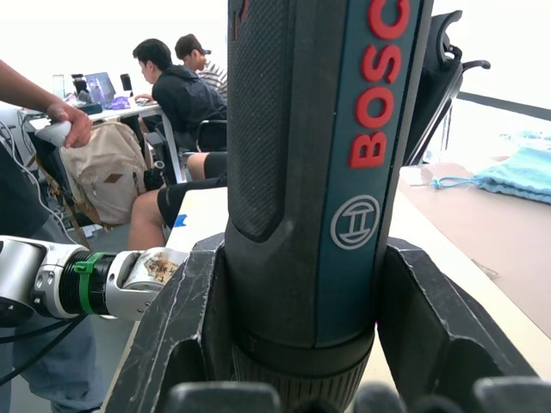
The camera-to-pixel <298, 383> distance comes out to 0.076m.
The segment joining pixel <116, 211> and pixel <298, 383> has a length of 1.361m.
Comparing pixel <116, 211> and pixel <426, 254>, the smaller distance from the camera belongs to pixel <426, 254>.
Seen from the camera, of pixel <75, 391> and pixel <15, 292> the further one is pixel <75, 391>.
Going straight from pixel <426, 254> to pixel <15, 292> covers 0.364m.
